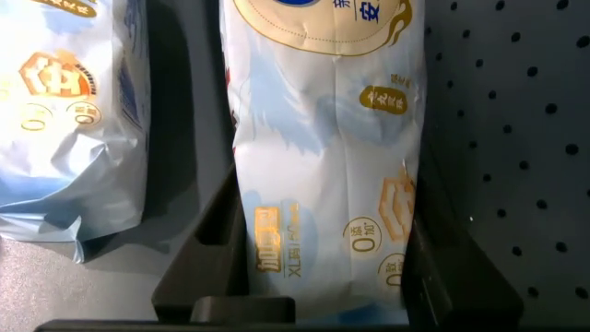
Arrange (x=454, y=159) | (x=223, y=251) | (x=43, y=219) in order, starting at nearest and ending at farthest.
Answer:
(x=223, y=251), (x=43, y=219), (x=454, y=159)

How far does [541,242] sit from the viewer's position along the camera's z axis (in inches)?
7.22

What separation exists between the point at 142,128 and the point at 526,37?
9.11 inches

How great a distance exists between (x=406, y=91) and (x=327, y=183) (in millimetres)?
36

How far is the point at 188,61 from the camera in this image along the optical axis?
0.251 metres

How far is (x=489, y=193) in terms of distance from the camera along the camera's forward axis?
0.689ft

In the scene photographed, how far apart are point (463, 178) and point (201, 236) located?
8.35 inches

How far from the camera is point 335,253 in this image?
0.272 feet

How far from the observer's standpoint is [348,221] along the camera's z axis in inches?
3.23

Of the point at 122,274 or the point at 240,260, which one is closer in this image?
the point at 240,260

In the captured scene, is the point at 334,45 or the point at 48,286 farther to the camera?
the point at 48,286

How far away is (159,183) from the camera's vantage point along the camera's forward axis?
209mm

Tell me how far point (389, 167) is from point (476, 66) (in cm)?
18.7

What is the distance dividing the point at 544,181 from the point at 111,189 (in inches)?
9.22

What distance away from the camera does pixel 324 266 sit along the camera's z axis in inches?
3.28

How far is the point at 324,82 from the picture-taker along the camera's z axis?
8.3cm

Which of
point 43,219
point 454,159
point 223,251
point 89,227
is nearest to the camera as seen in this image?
point 223,251

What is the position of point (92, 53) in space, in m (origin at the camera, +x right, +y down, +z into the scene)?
(-0.075, -0.044, 0.116)

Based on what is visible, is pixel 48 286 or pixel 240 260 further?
pixel 48 286

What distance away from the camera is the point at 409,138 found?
8.8 cm

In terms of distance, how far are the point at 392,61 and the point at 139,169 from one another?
120 mm

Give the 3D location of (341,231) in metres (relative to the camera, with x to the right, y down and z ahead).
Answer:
(0.014, 0.017, 0.082)

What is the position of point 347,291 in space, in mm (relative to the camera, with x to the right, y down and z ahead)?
(16, 35, 85)
